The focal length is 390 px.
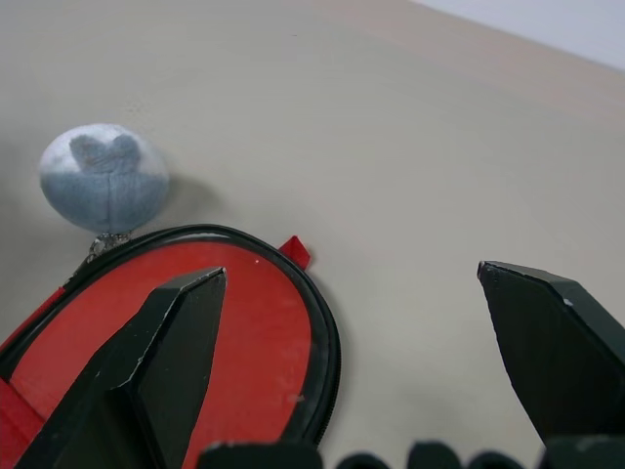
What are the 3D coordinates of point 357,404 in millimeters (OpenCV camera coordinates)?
(28, 94, 212)

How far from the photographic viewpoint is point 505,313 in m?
0.090

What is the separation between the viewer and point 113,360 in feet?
0.201

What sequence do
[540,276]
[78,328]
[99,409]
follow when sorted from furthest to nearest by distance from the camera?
[78,328], [540,276], [99,409]

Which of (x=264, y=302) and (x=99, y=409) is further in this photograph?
(x=264, y=302)

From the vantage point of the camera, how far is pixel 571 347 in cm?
6.8

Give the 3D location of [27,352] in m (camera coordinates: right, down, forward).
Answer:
(-0.160, 0.067, 0.216)

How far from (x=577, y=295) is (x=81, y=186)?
267 millimetres

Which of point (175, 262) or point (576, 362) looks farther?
point (175, 262)

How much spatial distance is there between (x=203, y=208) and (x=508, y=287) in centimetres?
25.0

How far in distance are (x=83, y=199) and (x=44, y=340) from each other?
89 millimetres

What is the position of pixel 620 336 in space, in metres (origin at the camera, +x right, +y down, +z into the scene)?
(0.052, 0.017, 0.064)

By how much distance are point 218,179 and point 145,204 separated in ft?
0.226

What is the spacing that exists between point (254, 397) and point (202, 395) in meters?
0.133

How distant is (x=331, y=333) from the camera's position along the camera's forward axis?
231 millimetres

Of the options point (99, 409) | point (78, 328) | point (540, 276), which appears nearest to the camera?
point (99, 409)

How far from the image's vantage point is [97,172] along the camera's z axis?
0.251 meters

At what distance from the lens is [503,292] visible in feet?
0.297

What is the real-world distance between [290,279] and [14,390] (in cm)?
16.2

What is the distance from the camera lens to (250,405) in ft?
0.663

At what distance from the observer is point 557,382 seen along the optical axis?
7.1 centimetres

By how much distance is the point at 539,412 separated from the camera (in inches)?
3.01

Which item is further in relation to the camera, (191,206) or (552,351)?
(191,206)
